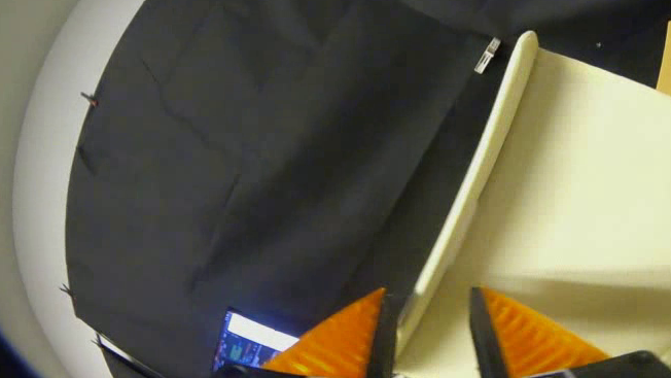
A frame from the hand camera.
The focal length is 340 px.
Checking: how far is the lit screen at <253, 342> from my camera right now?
The depth is 772 millimetres.
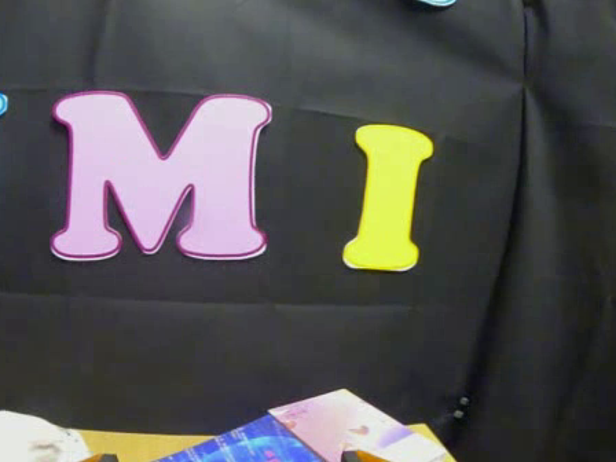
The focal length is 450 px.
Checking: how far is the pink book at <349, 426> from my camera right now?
The depth is 588 millimetres.
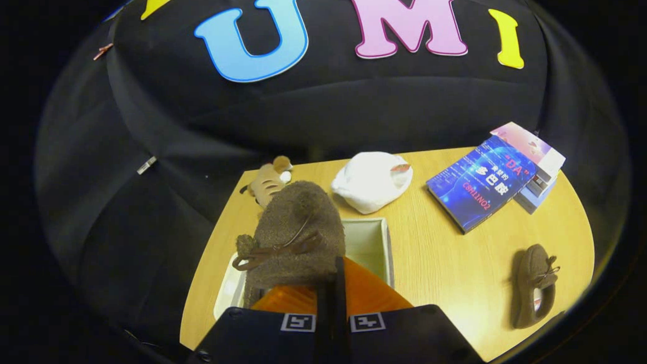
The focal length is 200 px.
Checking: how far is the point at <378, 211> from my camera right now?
The depth is 470 millimetres.
